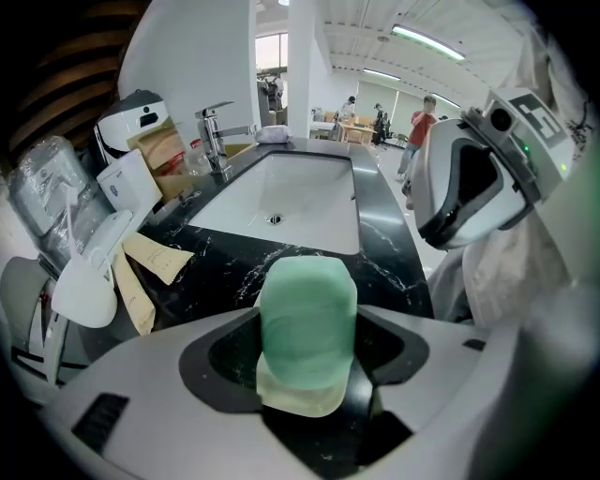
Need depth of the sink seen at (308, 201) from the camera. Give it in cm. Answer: Roughly 46.2 cm.
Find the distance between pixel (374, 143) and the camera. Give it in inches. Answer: Roughly 140.7 in.
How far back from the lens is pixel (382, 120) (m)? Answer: Roughly 3.008 m.
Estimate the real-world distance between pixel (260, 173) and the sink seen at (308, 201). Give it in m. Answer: Roughly 0.191 m.
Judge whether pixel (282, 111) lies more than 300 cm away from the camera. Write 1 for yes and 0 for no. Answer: 0
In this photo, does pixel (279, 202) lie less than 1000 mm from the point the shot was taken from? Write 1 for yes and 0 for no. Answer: 1
